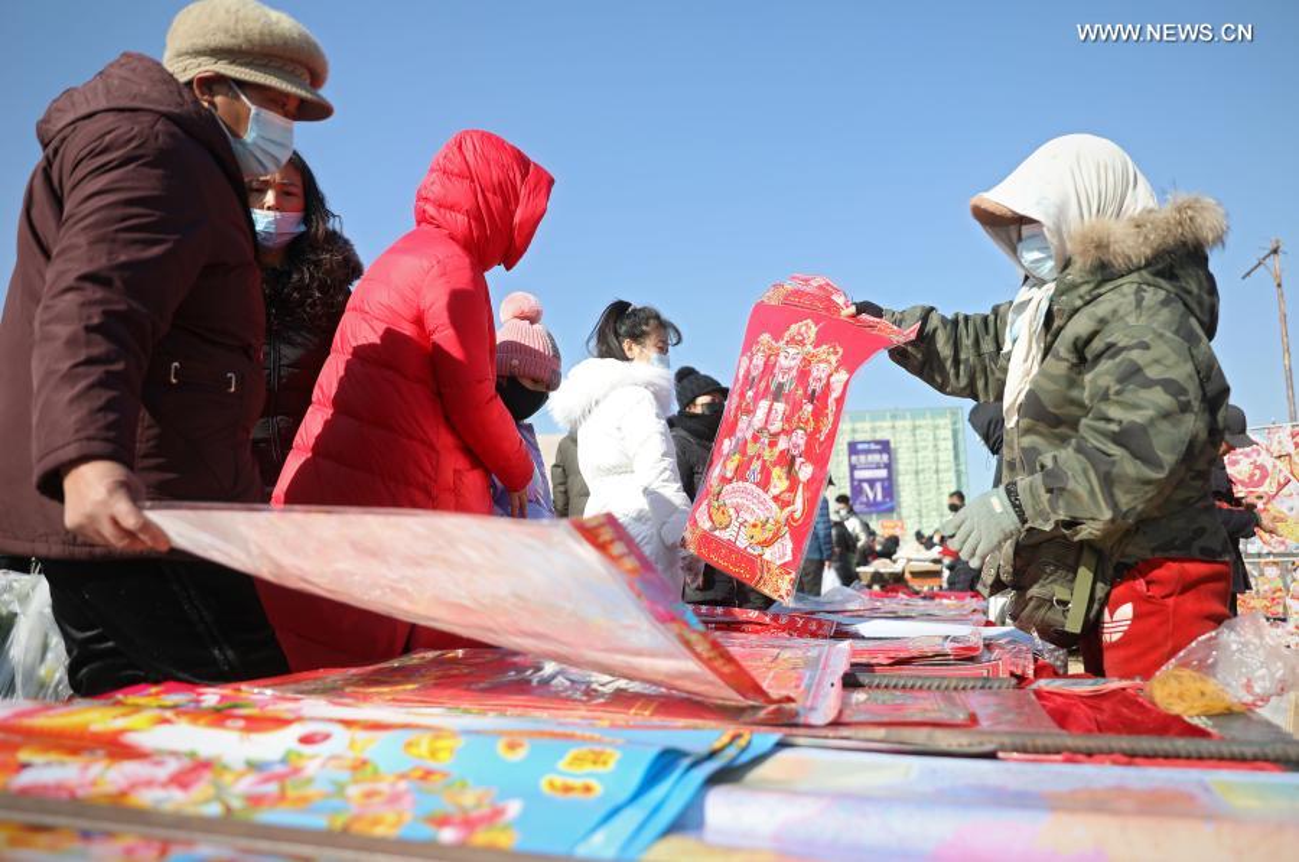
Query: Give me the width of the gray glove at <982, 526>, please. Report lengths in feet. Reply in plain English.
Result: The breadth of the gray glove at <982, 526> is about 0.3 ft.
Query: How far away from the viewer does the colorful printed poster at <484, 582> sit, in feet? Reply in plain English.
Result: The colorful printed poster at <484, 582> is at a depth of 6.5 ft.
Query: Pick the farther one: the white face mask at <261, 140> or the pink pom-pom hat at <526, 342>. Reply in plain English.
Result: Of the white face mask at <261, 140> and the pink pom-pom hat at <526, 342>, the one with the larger depth is the pink pom-pom hat.
